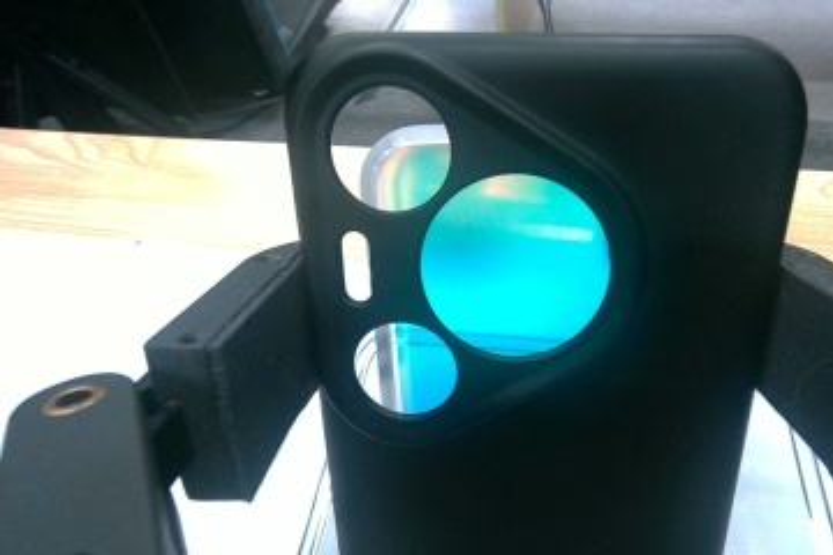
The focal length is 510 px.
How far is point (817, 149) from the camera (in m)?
1.315
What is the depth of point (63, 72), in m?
1.154
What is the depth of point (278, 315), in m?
0.079
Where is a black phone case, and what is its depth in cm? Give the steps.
Position in the image: (575, 454)
Opposite edges: (311, 293), (773, 293)
Apparent size = 773 - 311 = 462 px
Physical size ≈ 7.8 cm
Depth = focal length · physical size / apparent size = 510 · 7.8 / 462 = 8.6 cm
